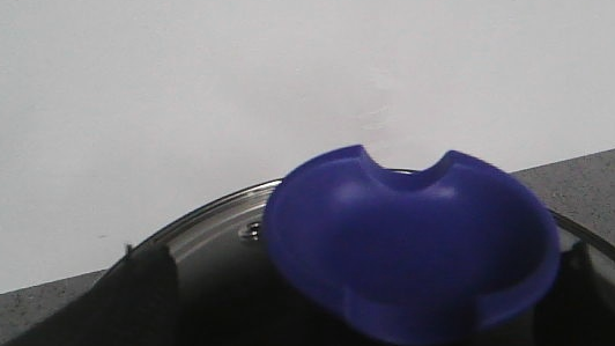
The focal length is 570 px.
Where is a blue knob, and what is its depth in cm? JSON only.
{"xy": [425, 258], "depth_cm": 12.2}
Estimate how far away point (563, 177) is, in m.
0.503
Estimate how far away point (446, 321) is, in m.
0.101
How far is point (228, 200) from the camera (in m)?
0.200
